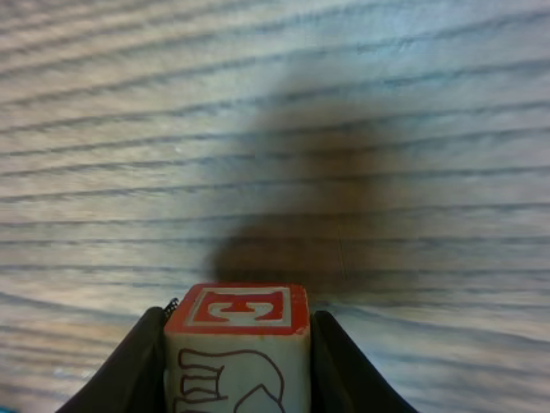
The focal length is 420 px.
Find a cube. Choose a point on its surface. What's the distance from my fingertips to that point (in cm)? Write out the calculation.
Where the fingertips would meet: pixel (250, 333), depth ≈ 9.5 cm
Cube: pixel (236, 329), depth ≈ 8.0 cm
Forward = object depth - fingertip depth = 8.0 - 9.5 = -1.5 cm
Right of the fingertips ≈ -0.3 cm
Down from the fingertips ≈ -0.6 cm
Total distance = sqrt(forward^2 + right^2 + down^2) = sqrt((-1.5)^2 + (-0.3)^2 + (-0.6)^2) = 1.6 cm
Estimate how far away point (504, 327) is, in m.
0.106
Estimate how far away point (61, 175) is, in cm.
12.6
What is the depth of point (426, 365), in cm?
11.1
